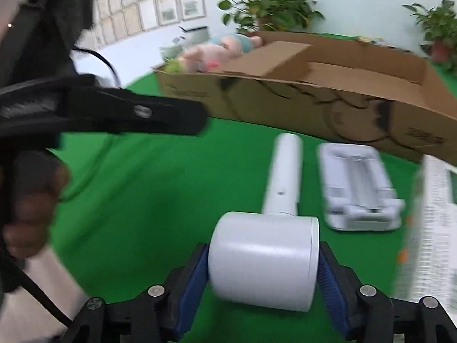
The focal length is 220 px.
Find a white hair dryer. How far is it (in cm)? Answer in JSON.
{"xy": [262, 258], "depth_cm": 10.1}
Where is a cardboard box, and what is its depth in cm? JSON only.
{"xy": [418, 119], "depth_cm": 18.5}
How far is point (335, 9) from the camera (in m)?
1.02
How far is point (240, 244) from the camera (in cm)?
10.5
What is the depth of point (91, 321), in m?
0.05
